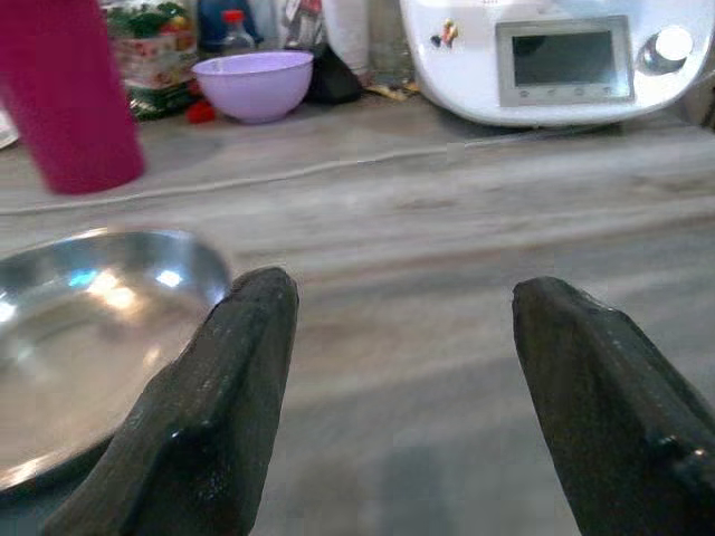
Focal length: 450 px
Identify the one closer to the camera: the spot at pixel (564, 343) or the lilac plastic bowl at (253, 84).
spot at pixel (564, 343)
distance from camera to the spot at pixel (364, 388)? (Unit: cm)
18.3
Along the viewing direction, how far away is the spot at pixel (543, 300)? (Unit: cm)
8.9
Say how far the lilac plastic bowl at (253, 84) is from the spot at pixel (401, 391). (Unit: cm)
41.0
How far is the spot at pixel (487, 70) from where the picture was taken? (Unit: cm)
42.1
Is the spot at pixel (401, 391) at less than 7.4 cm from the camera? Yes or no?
No
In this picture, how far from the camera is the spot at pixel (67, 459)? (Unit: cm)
13.6
